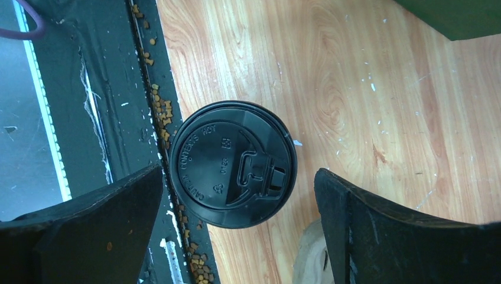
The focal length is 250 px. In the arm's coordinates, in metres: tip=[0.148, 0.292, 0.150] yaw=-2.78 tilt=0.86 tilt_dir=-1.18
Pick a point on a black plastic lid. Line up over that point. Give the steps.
Black plastic lid: pixel (234, 161)
Going straight down, the gripper lands at: (240, 167)
Gap right in the picture ~ -0.004 m
Gap up in the picture ~ 0.004 m
Picture right, in the arm's axes = (cos(yaw), sin(yaw)) = (cos(-2.78), sin(-2.78)) = (-0.935, -0.354)
Picture up, in the arm's axes = (-sin(yaw), cos(yaw)) = (0.354, -0.935)
Move = gap right * picture right + gap up * picture up = -0.004 * (-0.935, -0.354) + 0.004 * (0.354, -0.935) = (0.005, -0.002) m
New position = tip + move = (0.148, 0.292) + (0.005, -0.002) = (0.153, 0.290) m
Distance to move = sqrt(0.005**2 + (-0.002)**2) = 0.005 m
Lined up before moving (within 0.02 m)? 0.005 < 0.02, so yes
